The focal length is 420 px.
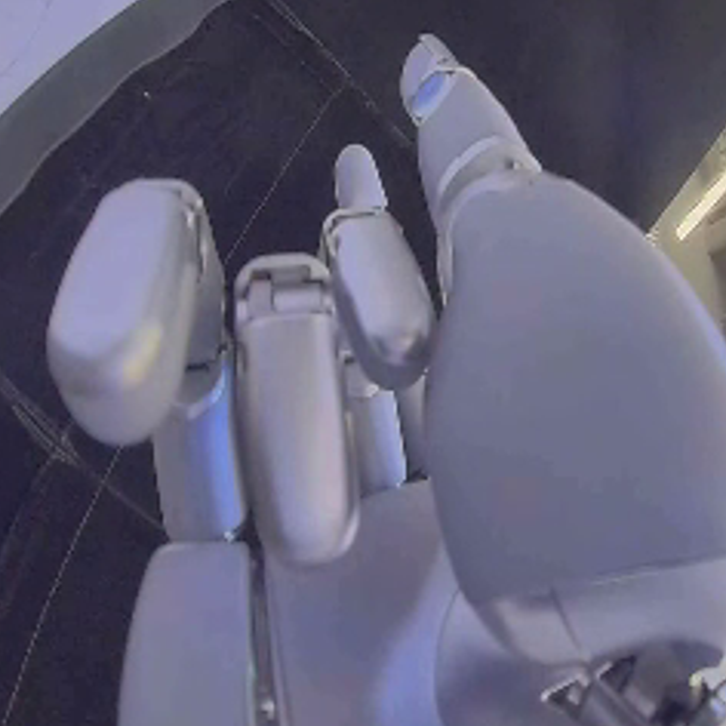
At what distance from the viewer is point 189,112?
0.769 metres

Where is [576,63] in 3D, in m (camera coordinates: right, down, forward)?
(0.544, -0.621, 0.853)

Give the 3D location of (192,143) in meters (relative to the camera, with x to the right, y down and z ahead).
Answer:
(-0.364, -0.331, 0.778)

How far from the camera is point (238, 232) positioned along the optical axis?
2.728ft

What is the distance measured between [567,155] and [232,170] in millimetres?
904

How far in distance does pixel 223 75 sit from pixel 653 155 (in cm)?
120.9

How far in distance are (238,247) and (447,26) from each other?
65.7 cm

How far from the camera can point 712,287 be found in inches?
85.03

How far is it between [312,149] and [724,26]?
1189 mm

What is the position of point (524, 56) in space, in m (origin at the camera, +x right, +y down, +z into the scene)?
(0.396, -0.624, 0.875)

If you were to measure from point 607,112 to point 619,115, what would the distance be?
1.63 inches

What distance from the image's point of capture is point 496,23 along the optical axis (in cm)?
83.6

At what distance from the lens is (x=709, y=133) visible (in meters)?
0.869

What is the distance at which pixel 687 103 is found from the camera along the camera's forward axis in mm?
838

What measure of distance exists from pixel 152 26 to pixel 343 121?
755 mm

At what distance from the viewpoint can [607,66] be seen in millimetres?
838

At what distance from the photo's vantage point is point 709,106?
826 mm

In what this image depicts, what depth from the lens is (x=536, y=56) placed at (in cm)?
86.8
